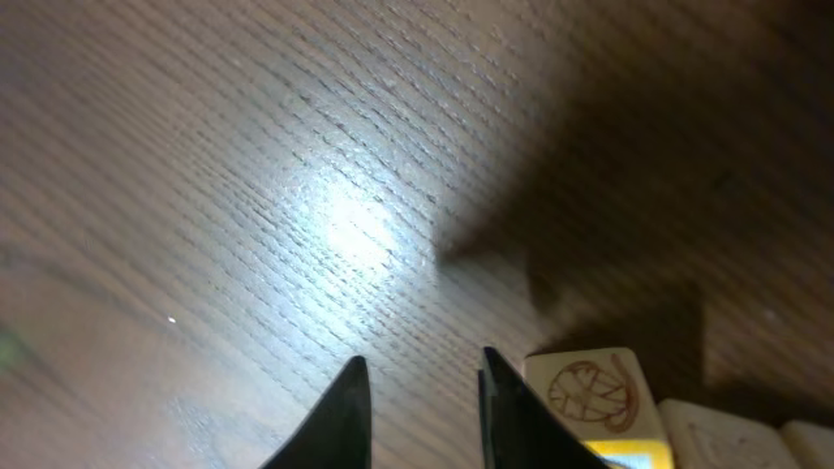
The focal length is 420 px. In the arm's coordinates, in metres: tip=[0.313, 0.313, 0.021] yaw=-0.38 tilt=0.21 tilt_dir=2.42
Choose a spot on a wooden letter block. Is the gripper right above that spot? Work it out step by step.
Wooden letter block: at (589, 384)
Where the gripper would land: (433, 317)
Offset right in the image ≈ 0.042 m
Offset up in the image ≈ -0.005 m
Image right, in the arm's axes = (cos(yaw), sin(yaw)) = (cos(-0.38), sin(-0.38)) = (0.929, -0.371)
Image up, in the arm's axes = (-sin(yaw), cos(yaw)) = (0.371, 0.929)
Move = offset right · image right + offset up · image up = 0.042 · (0.929, -0.371) + (-0.005) · (0.371, 0.929) = (0.037, -0.020) m
Goal = tip + move = (0.313, 0.313) + (0.037, -0.020) = (0.350, 0.293) m
Distance to move = √(0.037² + (-0.020)²) = 0.042 m
Lined up (within 0.02 m)? 0.042 ≥ 0.02, so no
